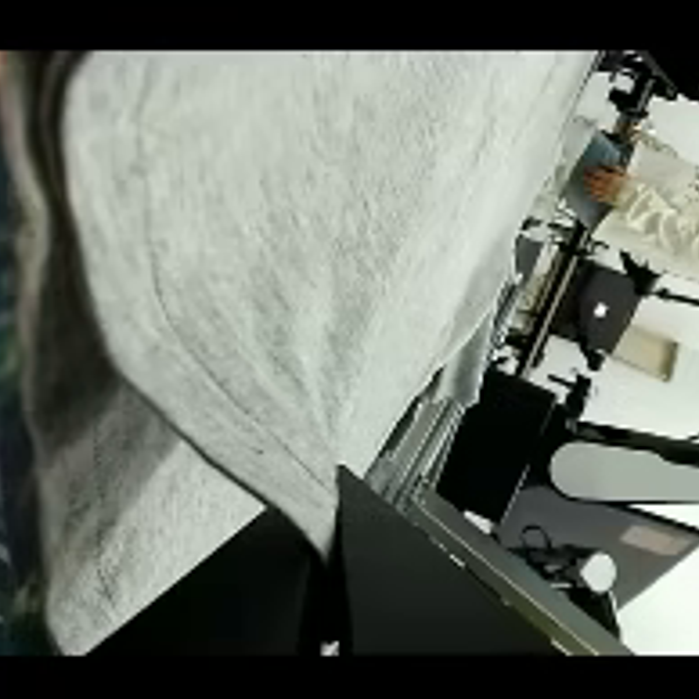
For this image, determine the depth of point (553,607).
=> 0.60 m
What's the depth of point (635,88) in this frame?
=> 2.49 m
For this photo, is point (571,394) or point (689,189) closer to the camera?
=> Point (689,189)
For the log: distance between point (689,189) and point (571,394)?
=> 1.26 m
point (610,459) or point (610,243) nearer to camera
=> Point (610,459)
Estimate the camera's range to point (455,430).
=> 0.76 m
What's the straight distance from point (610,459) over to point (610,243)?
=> 1.59 m
